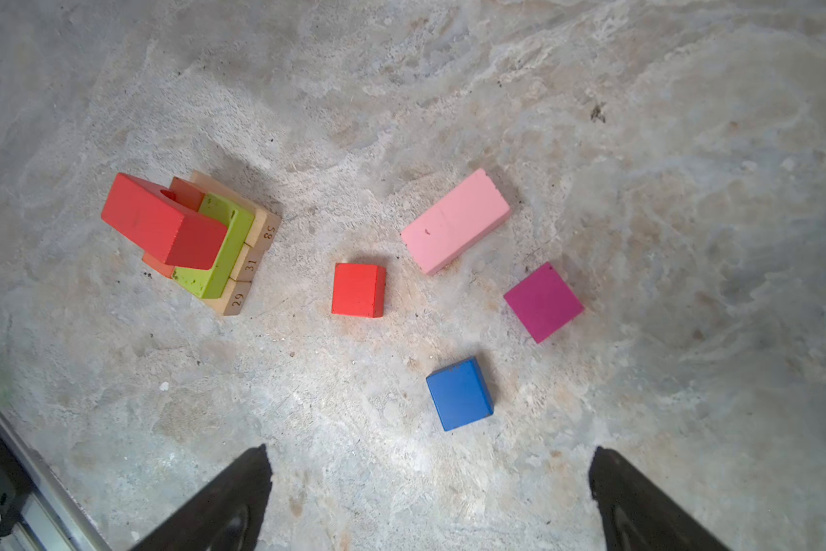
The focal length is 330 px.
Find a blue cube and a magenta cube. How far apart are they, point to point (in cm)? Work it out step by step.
Blue cube: at (460, 394), depth ≈ 18.2 cm
Magenta cube: at (543, 300), depth ≈ 17.3 cm
Gap across the image ≈ 6.5 cm
Depth gap = 18.2 - 17.3 = 0.9 cm
Straight-line distance = sqrt(gap across the image^2 + depth gap^2) = sqrt(6.5^2 + 0.9^2) = 6.6 cm
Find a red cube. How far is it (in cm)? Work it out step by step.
Position in the image: (358, 290)
Edge pixels: (333, 288), (384, 292)
Size in pixels = sqrt((384 - 333)^2 + (292 - 288)^2) = 51 px
Actual size ≈ 3.2 cm
Depth = focal length * actual size / size in pixels = 330 * 3.2 / 51 = 20.7 cm
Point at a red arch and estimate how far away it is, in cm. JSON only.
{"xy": [152, 219], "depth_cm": 18.6}
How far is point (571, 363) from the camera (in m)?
0.181
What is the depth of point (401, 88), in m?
0.215
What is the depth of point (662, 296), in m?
0.172
